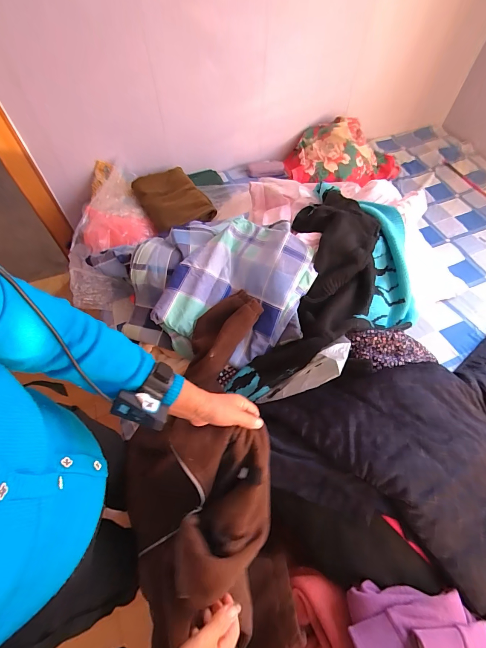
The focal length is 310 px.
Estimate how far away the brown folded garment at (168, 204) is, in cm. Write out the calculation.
Edge pixels: (132, 182), (216, 214)
True size ~ 35.0 cm
Apparent size = sqrt((216 - 132)**2 + (214 - 182)**2) = 90 px
Distance from the camera = focal length * true size / apparent size = 310 * 35.0 / 90 = 120.6 cm
